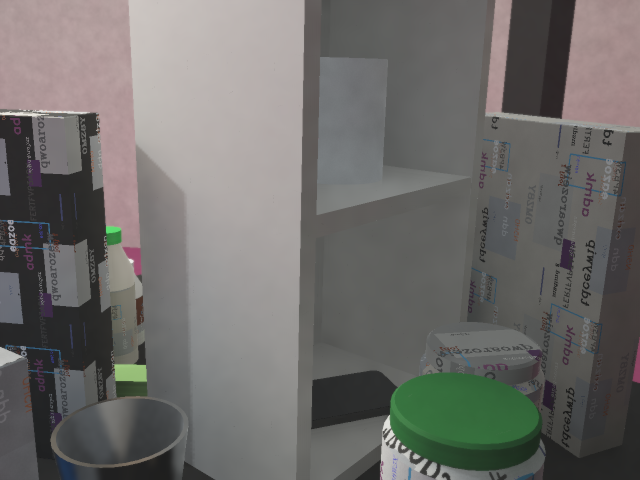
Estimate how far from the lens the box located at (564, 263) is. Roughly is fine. about 55 centimetres
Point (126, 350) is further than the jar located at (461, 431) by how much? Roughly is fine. about 38 centimetres
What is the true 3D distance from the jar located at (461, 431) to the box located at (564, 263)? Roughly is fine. about 28 centimetres
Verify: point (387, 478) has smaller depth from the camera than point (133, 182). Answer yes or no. yes
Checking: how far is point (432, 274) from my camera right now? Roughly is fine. about 63 centimetres
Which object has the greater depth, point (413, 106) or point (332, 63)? point (413, 106)
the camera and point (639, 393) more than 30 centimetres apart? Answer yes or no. yes
